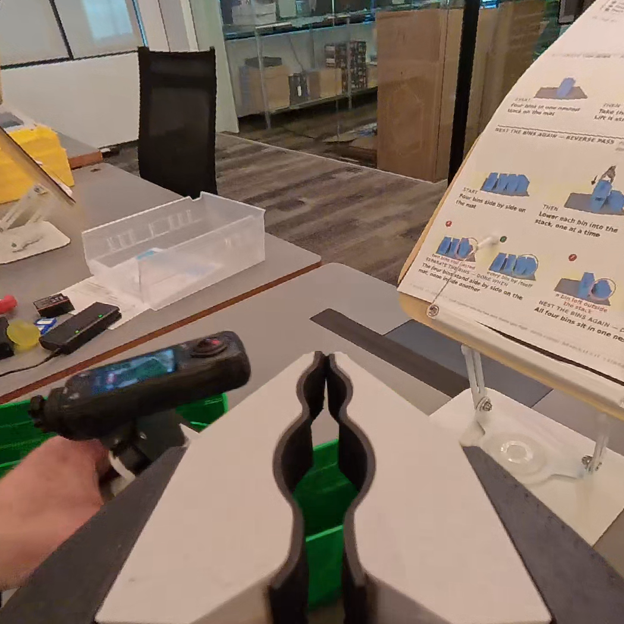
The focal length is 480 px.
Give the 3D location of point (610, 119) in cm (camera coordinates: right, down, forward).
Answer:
(26.5, -16.2, 45.9)

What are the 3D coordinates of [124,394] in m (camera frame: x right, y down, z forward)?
(-0.110, 0.051, 0.280)

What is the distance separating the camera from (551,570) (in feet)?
0.209

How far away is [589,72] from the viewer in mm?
501

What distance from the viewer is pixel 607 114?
1.519 feet

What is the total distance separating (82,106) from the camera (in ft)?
16.093

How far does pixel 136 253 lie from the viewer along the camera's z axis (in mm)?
1043

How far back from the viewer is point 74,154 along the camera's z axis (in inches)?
72.34

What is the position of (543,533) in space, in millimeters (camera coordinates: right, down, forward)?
(37, 36, 70)

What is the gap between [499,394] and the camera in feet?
2.012

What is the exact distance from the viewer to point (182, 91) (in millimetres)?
1739

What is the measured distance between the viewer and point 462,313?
0.465 metres
